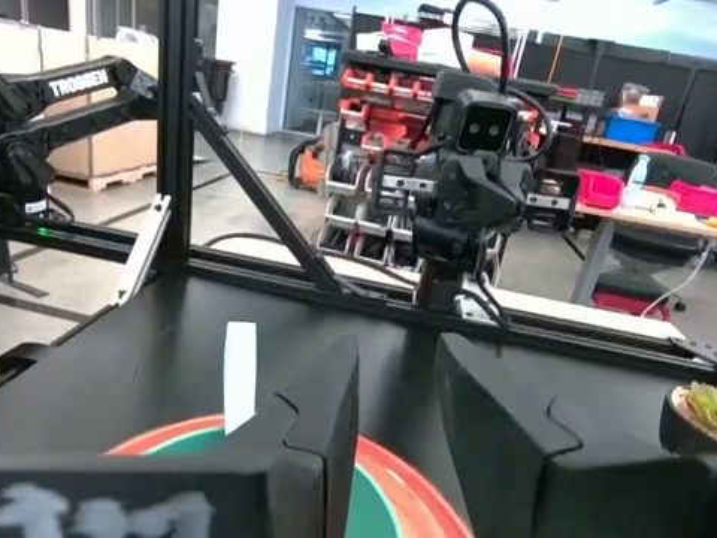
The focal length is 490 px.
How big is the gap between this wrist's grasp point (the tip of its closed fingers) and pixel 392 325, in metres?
0.487

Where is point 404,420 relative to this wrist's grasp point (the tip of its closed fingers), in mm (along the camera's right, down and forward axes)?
(32, 116, 321)

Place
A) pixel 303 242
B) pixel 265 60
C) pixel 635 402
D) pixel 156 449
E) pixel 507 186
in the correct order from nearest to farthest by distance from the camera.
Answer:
pixel 156 449, pixel 507 186, pixel 635 402, pixel 303 242, pixel 265 60

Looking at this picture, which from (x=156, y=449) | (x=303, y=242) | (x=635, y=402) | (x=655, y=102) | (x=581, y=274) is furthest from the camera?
(x=655, y=102)

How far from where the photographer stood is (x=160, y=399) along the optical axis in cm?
40.2

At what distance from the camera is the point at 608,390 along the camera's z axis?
1.737ft

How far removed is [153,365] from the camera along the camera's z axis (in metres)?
0.443

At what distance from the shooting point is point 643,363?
590 mm

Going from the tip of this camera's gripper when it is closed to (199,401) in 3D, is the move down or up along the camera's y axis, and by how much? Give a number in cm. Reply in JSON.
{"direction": "down", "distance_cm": 9.4}

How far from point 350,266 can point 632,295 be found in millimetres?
2283

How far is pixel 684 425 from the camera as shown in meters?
0.401

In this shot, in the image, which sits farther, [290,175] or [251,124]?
[251,124]

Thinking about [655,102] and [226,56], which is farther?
[226,56]

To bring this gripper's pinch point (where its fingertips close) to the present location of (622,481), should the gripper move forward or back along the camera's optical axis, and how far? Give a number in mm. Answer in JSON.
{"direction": "back", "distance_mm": 64}

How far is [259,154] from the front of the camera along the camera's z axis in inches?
162.88

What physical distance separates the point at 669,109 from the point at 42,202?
425.1 cm

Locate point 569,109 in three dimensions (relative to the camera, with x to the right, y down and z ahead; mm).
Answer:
(933, -703, 2146)

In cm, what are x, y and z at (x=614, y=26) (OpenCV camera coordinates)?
(200.1, -189.9, 379.1)

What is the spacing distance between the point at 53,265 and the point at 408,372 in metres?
2.519

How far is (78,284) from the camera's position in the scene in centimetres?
229.7

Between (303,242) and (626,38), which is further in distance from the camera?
(626,38)

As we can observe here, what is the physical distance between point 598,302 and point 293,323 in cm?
239.8

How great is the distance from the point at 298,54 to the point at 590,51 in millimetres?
2523

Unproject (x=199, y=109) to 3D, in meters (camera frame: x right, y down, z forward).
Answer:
(-0.189, -0.188, 0.569)

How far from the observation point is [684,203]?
2141 millimetres

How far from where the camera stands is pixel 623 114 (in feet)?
11.563

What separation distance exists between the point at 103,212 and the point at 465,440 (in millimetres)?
3483
